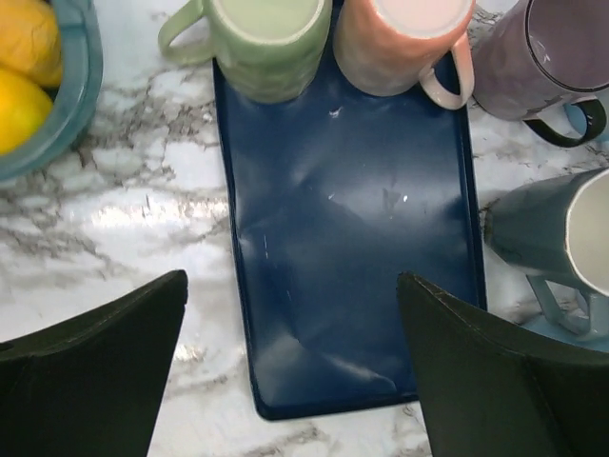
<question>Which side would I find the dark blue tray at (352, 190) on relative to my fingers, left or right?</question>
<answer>right</answer>
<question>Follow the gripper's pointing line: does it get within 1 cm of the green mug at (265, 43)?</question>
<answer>no</answer>
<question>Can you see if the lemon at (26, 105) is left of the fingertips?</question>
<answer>yes</answer>
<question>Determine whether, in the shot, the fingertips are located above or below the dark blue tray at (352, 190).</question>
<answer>below</answer>
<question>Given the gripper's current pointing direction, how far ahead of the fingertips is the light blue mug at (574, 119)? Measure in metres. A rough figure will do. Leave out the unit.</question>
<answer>0.22</answer>
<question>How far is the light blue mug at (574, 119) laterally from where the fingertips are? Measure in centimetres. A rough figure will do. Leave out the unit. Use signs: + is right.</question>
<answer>+25</answer>
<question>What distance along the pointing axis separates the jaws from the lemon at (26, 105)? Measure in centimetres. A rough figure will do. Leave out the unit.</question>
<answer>15</answer>
